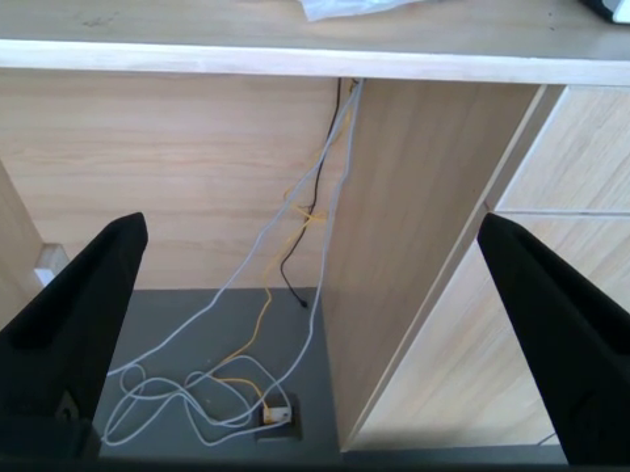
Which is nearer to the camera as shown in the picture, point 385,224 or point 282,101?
point 385,224

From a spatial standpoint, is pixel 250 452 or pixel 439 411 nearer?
pixel 439 411

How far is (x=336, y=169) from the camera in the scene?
3.306ft

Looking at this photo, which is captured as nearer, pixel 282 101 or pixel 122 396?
pixel 282 101

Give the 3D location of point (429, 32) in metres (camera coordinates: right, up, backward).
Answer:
(0.081, 0.144, -0.318)

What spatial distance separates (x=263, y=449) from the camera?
1041 mm

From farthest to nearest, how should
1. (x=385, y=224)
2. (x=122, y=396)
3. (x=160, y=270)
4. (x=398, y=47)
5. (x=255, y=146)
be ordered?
1. (x=160, y=270)
2. (x=122, y=396)
3. (x=255, y=146)
4. (x=385, y=224)
5. (x=398, y=47)

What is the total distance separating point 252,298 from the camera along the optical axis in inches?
50.75

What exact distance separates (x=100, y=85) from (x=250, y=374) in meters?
0.773

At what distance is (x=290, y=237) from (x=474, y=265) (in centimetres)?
72.9

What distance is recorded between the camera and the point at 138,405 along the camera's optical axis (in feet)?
3.522

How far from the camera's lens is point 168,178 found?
0.993m

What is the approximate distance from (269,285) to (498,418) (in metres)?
0.688

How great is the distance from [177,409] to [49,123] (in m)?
0.729

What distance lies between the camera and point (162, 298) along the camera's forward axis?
4.151 ft

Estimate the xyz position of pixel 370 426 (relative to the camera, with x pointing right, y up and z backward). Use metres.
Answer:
(0.110, -0.375, -0.863)

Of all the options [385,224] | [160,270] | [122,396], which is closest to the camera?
[385,224]

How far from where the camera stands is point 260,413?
1090mm

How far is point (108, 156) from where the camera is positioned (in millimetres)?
936

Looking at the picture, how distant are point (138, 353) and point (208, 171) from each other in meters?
0.548

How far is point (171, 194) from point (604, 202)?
0.862 meters

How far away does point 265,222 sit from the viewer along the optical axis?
1117mm

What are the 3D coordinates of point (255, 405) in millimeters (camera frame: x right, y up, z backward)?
(-149, -428, -1091)
